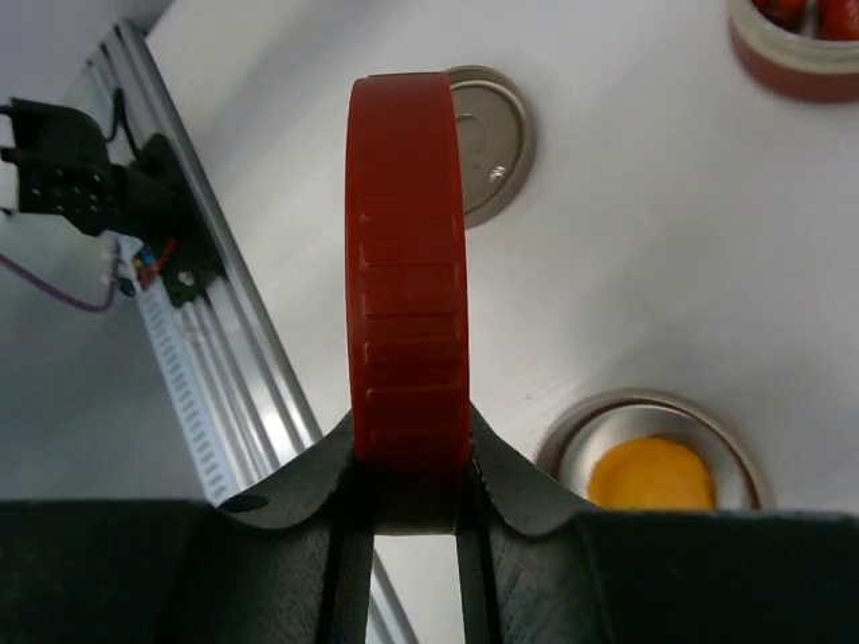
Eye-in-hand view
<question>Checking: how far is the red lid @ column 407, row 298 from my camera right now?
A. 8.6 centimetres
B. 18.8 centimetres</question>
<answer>A</answer>
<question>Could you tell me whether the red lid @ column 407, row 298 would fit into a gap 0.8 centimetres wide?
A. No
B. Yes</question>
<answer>A</answer>
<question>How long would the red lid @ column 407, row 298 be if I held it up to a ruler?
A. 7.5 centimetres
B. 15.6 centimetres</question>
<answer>A</answer>
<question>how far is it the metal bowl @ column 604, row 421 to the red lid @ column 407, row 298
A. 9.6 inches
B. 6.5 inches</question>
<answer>A</answer>
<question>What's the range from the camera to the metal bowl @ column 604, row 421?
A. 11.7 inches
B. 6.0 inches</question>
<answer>A</answer>
